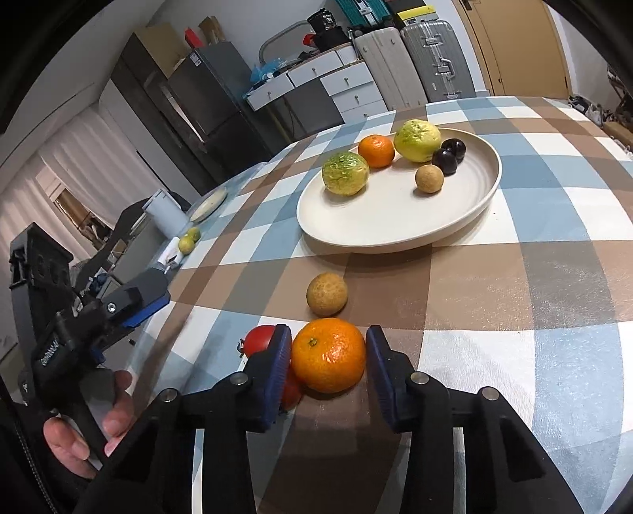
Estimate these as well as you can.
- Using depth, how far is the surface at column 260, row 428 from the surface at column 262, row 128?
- 217.1 centimeters or so.
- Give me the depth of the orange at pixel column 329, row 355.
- Around 11.3 centimeters.
